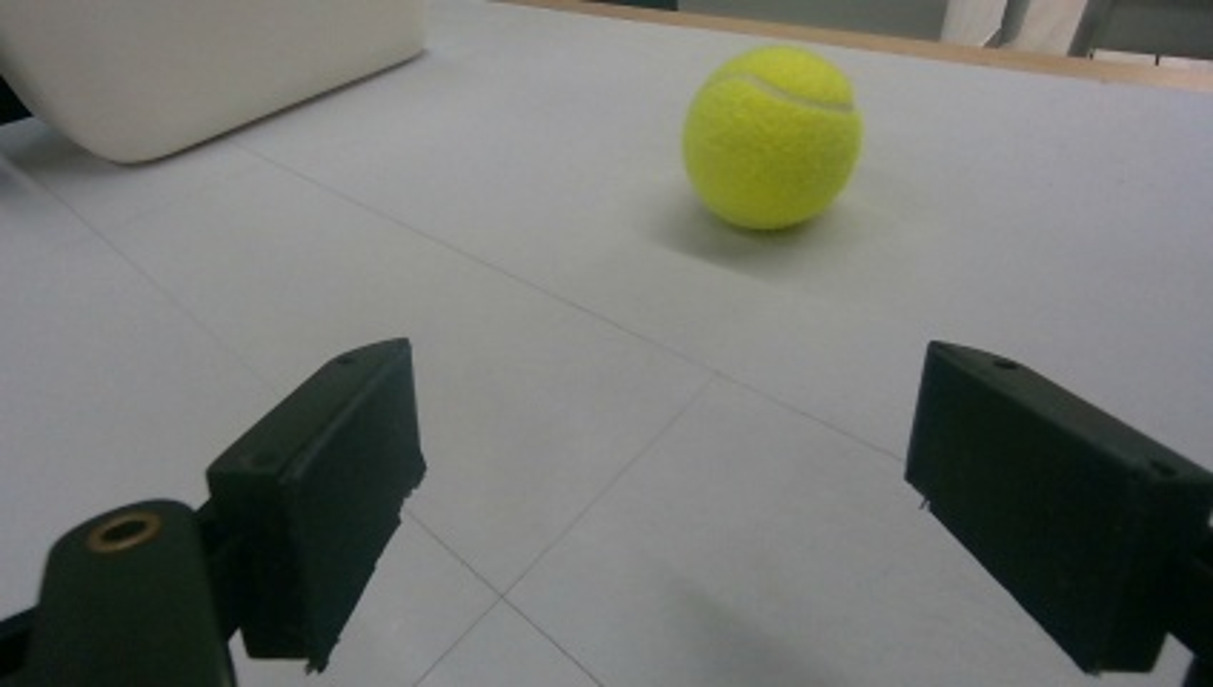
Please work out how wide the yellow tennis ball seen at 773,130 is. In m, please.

0.061 m

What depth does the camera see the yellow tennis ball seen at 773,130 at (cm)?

21.1 cm

